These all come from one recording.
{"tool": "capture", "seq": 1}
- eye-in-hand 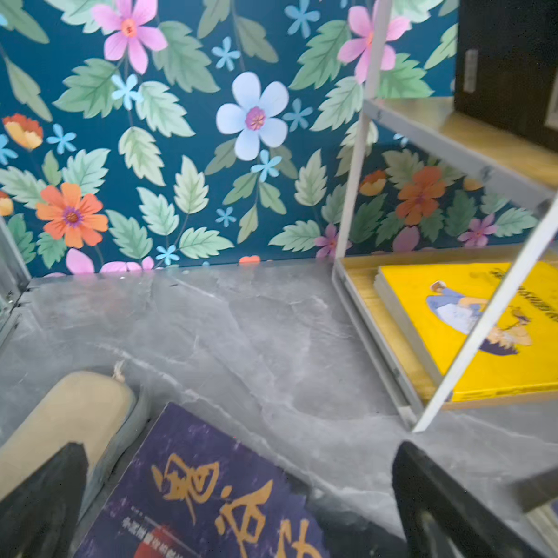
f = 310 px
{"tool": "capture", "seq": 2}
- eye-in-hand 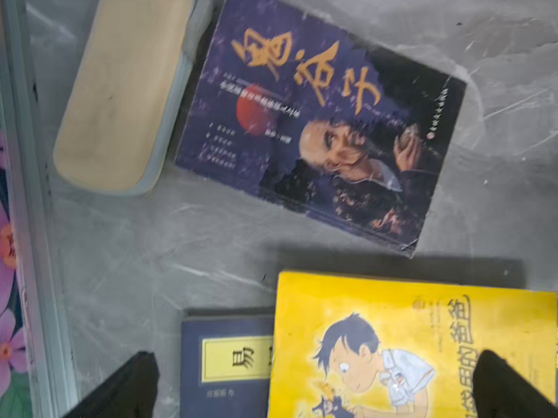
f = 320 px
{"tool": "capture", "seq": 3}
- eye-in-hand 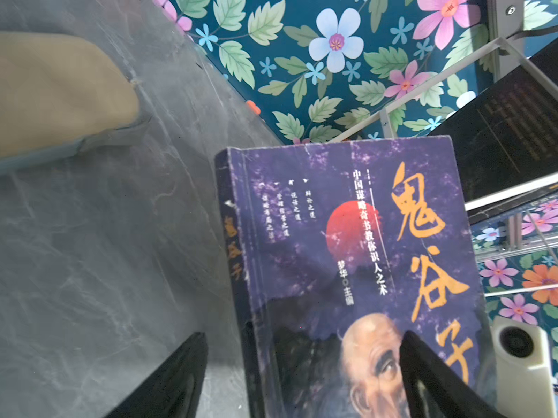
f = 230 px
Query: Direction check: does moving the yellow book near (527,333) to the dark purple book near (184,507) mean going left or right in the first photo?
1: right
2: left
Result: 2: left
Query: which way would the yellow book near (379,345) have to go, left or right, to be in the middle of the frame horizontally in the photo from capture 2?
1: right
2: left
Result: 2: left
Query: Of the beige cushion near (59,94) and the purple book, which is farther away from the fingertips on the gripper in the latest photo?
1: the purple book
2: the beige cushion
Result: 2: the beige cushion
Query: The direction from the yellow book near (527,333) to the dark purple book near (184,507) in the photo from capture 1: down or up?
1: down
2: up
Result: 1: down
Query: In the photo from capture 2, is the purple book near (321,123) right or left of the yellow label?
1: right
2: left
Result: 1: right
